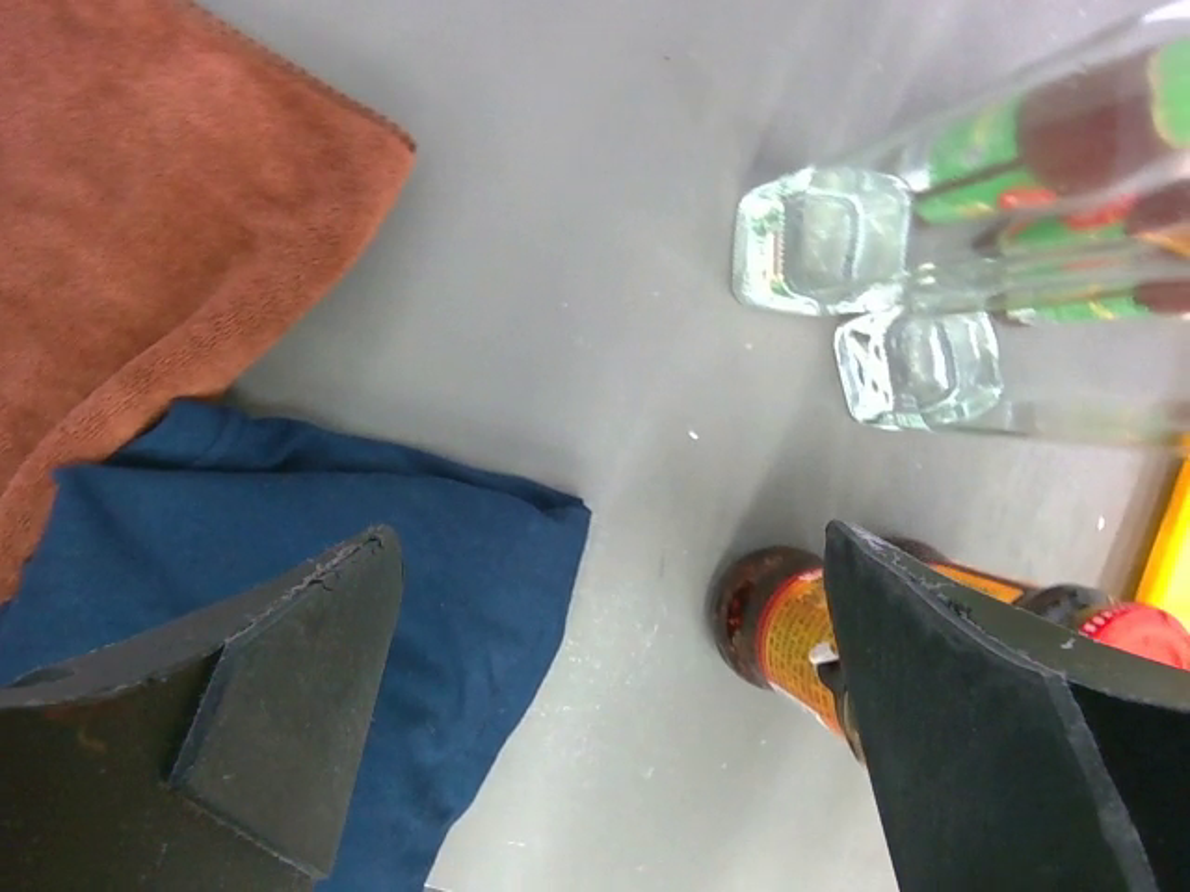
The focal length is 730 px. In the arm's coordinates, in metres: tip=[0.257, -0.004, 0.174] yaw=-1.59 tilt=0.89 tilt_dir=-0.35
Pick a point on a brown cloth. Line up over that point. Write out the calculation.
Brown cloth: pixel (192, 186)
Where the gripper would land: (474, 480)
Error right in the picture ≈ -0.096 m
Error up in the picture ≈ 0.104 m
Picture right, in the arm's axes = (cos(yaw), sin(yaw)) = (cos(-1.59), sin(-1.59)) = (-0.019, -1.000)
Picture up, in the arm's axes = (-sin(yaw), cos(yaw)) = (1.000, -0.019)
Move = error right × picture right + error up × picture up = -0.096 × (-0.019, -1.000) + 0.104 × (1.000, -0.019) = (0.106, 0.094) m
Target = tip + move = (0.257, -0.004) + (0.106, 0.094) = (0.363, 0.090) m
Length of the move = √(0.106² + 0.094²) = 0.142 m
Lined up before the move (within 0.02 m)? 0.142 ≥ 0.02, so no
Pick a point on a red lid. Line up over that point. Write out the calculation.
Red lid: pixel (1142, 630)
Where the gripper would land: (474, 480)
Error right in the picture ≈ 0.207 m
Error up in the picture ≈ -0.050 m
Picture right, in the arm's axes = (cos(yaw), sin(yaw)) = (cos(-1.59), sin(-1.59)) = (-0.019, -1.000)
Picture up, in the arm's axes = (-sin(yaw), cos(yaw)) = (1.000, -0.019)
Move = error right × picture right + error up × picture up = 0.207 × (-0.019, -1.000) + (-0.050) × (1.000, -0.019) = (-0.054, -0.206) m
Target = tip + move = (0.257, -0.004) + (-0.054, -0.206) = (0.203, -0.210) m
Length of the move = √((-0.054)² + (-0.206)²) = 0.213 m
Lined up before the move (within 0.02 m)? 0.213 ≥ 0.02, so no
